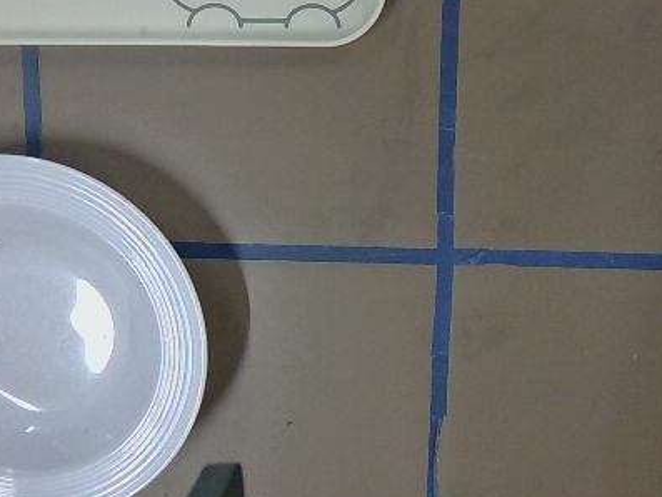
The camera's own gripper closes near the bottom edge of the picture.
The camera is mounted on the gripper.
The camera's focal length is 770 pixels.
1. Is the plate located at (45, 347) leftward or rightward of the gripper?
left
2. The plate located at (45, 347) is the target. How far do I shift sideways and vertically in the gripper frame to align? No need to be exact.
left by 24 cm, then down by 6 cm
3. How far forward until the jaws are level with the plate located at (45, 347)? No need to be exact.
~31 cm
